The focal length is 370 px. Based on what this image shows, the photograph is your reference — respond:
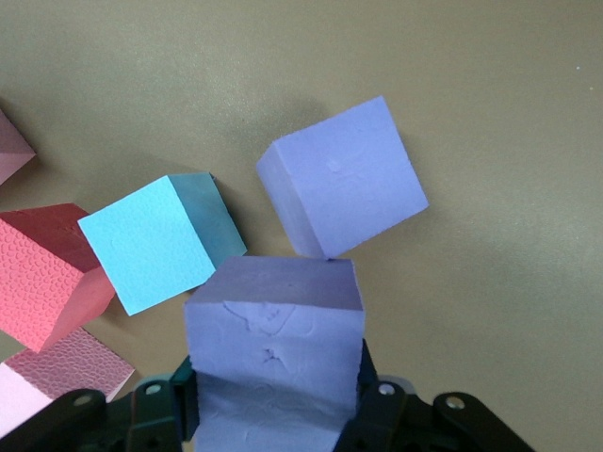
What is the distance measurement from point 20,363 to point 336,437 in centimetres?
20.9

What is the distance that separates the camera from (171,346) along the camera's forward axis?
271 millimetres

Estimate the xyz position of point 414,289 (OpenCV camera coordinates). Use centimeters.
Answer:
(7.5, 4.1, 24.8)

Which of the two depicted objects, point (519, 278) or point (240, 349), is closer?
point (240, 349)

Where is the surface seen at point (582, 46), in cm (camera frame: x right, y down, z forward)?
(16.5, -10.9, 21.5)

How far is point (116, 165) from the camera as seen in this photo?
250 millimetres

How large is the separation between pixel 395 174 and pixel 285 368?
101mm

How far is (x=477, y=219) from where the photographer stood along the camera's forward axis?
237mm

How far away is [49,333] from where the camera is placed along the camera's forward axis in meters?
0.208

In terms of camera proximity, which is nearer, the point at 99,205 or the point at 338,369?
the point at 338,369

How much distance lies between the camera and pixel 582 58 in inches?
8.51

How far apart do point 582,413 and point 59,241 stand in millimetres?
362

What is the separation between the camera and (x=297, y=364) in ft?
0.403

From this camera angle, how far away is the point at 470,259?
242mm

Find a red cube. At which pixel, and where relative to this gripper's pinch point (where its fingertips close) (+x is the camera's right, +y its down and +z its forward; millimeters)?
(39, 273), offset (-138, -38, 37)

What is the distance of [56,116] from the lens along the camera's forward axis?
0.248 metres

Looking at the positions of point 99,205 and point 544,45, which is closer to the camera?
point 544,45

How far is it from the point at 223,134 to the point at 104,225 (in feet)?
0.307

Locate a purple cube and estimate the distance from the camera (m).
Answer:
(273, 347), 0.122 m
